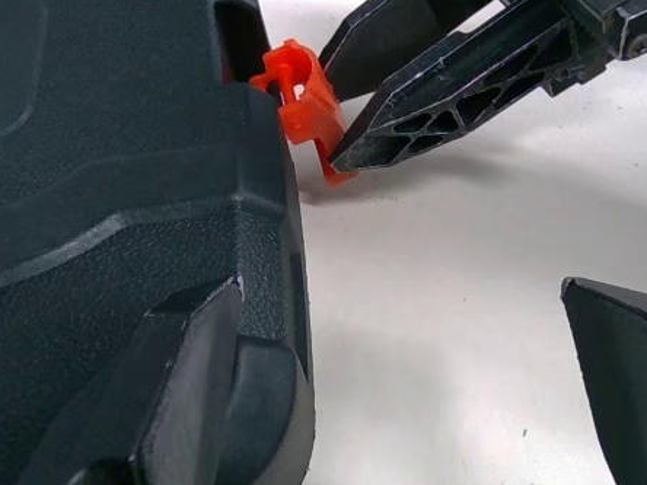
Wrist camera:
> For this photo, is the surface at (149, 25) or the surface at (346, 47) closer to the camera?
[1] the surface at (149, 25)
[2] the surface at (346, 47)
1
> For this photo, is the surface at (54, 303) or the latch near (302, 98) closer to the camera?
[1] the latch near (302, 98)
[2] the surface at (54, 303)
2
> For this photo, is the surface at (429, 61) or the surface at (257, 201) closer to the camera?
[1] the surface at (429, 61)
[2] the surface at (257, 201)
2
